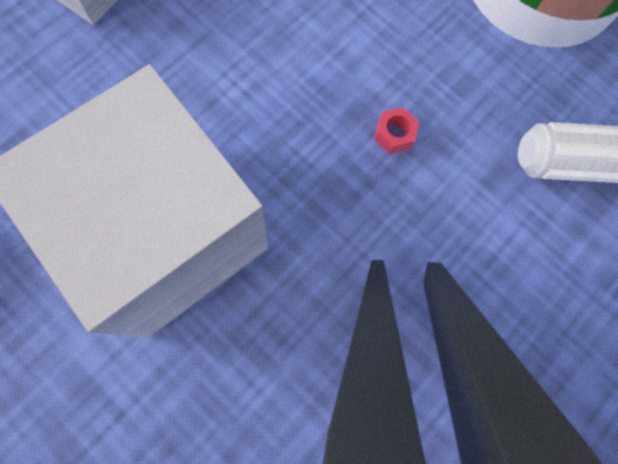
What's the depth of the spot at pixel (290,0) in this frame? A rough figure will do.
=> ~18cm
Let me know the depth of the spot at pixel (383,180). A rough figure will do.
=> ~16cm
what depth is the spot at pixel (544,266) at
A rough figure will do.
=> ~16cm
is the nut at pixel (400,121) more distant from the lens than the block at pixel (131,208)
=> yep
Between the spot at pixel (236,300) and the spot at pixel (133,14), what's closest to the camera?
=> the spot at pixel (236,300)
